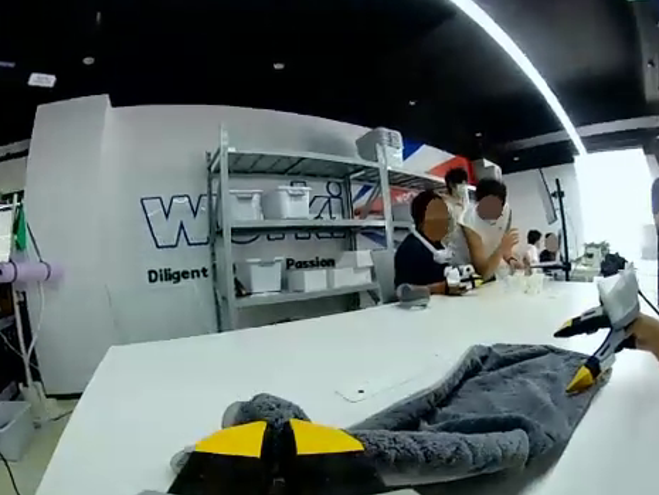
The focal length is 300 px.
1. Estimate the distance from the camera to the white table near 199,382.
1.6 ft
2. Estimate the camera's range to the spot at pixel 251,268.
7.2 ft
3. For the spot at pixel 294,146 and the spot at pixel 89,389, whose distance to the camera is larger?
the spot at pixel 294,146
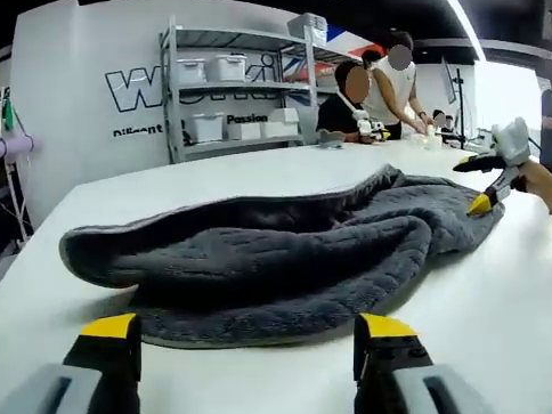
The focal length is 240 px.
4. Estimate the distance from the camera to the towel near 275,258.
0.6 ft
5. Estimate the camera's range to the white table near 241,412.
0.3 ft
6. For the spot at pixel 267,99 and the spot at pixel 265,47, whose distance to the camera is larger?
the spot at pixel 267,99
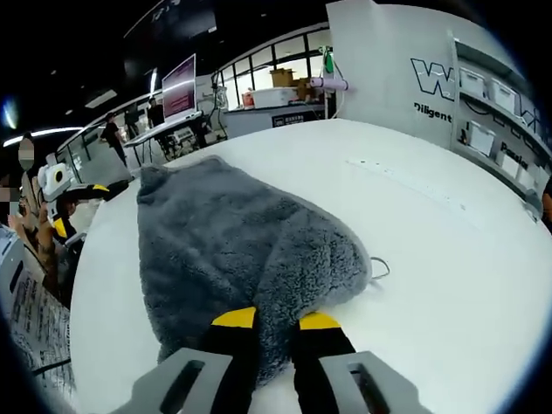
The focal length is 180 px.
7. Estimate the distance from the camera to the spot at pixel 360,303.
0.4 ft
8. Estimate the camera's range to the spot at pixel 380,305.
0.4 ft
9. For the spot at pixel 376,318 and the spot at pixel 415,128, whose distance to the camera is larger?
the spot at pixel 415,128
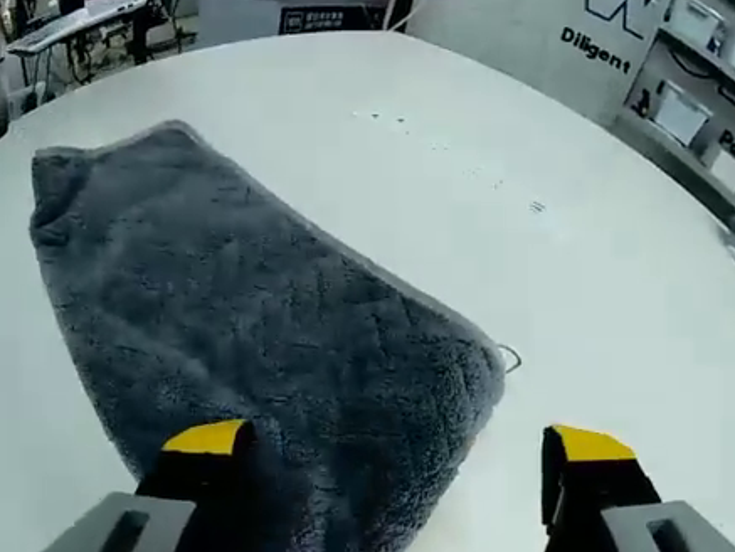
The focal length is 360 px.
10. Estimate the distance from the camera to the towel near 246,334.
0.5 ft
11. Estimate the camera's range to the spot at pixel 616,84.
5.3 ft
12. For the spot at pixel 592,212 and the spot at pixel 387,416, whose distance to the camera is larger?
the spot at pixel 592,212
